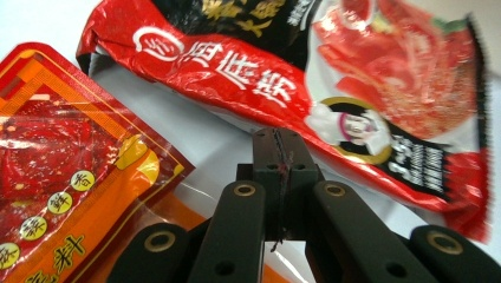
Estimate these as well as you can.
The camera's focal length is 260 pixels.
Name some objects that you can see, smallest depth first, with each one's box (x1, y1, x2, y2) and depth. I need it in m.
- orange seasoning packet: [0, 42, 194, 282]; 0.107 m
- red hotpot seasoning packet: [77, 0, 489, 241]; 0.137 m

